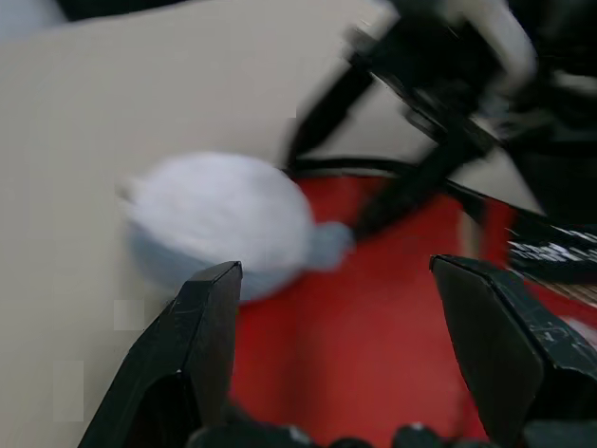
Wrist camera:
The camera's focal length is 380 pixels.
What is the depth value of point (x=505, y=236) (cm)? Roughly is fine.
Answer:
Seen from the camera, point (x=505, y=236) lies at a depth of 20cm.
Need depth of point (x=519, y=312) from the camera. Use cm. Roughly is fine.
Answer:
The camera is separated from point (x=519, y=312) by 7cm.
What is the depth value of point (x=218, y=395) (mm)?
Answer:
From the lens, point (x=218, y=395) is about 74mm away.
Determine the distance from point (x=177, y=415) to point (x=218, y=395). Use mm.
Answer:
Point (x=177, y=415) and point (x=218, y=395) are 14mm apart.
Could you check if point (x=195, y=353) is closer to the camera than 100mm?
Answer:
Yes
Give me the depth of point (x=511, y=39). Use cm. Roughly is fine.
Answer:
Point (x=511, y=39) lies at roughly 15cm from the camera.
